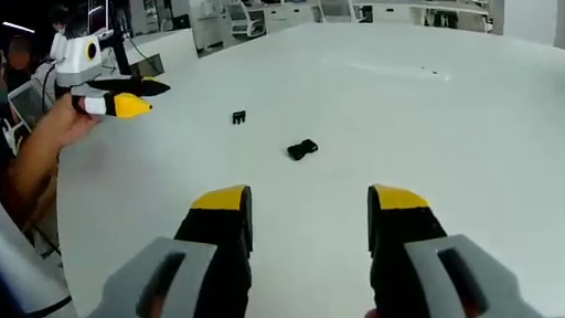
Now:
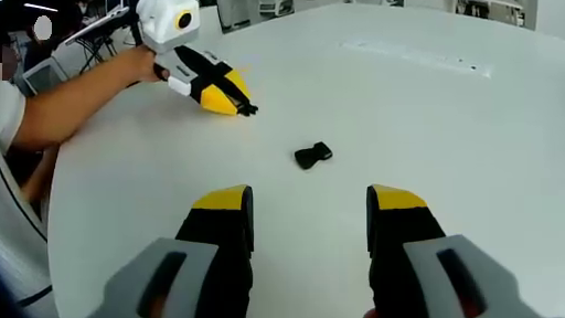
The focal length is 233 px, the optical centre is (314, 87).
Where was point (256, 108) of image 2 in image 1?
[243, 114]
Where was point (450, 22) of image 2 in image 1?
[420, 34]
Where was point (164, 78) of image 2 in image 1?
moved
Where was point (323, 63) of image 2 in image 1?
[301, 77]
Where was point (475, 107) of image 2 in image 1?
[437, 103]
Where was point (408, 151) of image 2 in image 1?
[381, 141]
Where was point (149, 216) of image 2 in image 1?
[162, 214]
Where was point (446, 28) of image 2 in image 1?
[412, 39]
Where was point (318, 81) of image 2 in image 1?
[298, 92]
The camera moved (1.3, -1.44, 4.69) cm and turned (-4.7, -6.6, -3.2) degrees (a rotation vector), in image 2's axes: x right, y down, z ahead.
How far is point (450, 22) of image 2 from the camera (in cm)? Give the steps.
In image 1: (420, 34)
Lens distortion: too large to triangulate
Estimated depth: about 62.6 cm
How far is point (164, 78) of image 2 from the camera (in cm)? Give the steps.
In image 1: it moved, so can't triangulate
Estimated depth: about 27.0 cm
